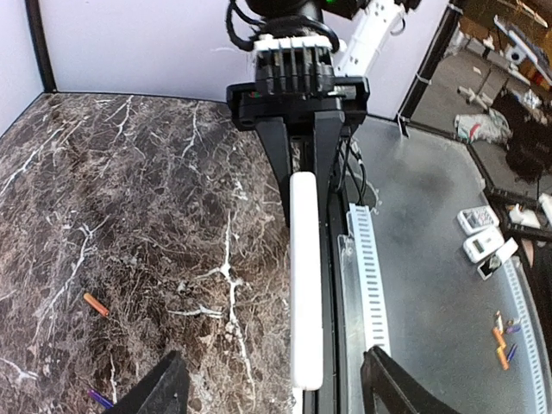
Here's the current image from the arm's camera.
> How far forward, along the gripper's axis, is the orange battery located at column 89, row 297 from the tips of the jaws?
About 192 mm
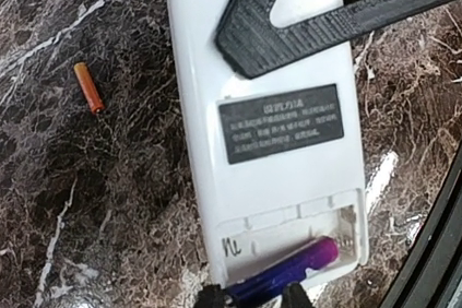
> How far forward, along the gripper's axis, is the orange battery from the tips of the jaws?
About 189 mm
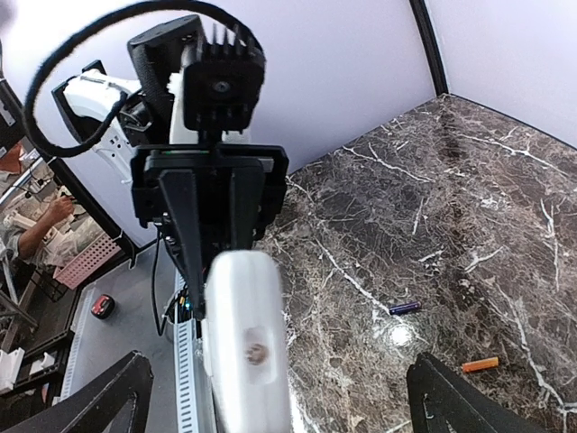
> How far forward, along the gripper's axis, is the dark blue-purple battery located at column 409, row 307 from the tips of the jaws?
About 218 mm
